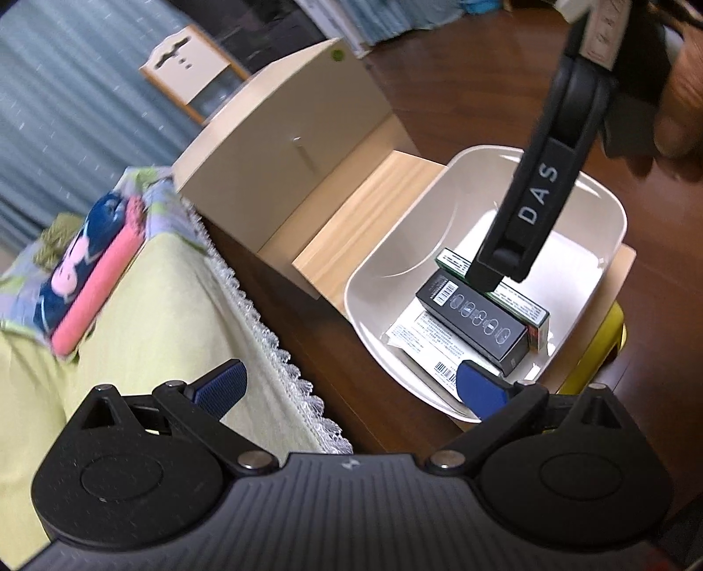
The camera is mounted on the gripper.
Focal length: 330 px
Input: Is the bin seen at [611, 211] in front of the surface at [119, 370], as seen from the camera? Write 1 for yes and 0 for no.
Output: 1
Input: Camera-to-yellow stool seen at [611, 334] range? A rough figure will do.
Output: ~324 millimeters.
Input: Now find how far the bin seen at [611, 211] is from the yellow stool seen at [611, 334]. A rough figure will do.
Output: ~162 millimeters.
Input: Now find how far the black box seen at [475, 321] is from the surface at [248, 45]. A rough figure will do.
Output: ~3140 millimeters.
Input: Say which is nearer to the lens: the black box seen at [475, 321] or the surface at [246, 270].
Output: The black box seen at [475, 321].
